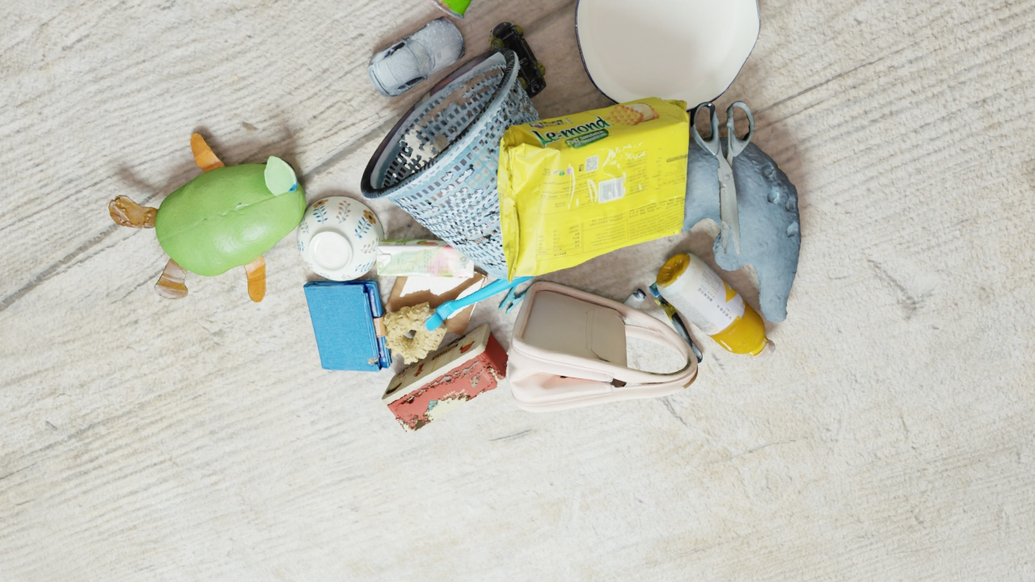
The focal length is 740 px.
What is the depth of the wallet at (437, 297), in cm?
100.7
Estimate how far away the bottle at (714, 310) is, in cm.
96.8
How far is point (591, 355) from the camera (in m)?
0.881
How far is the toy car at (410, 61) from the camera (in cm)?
87.4
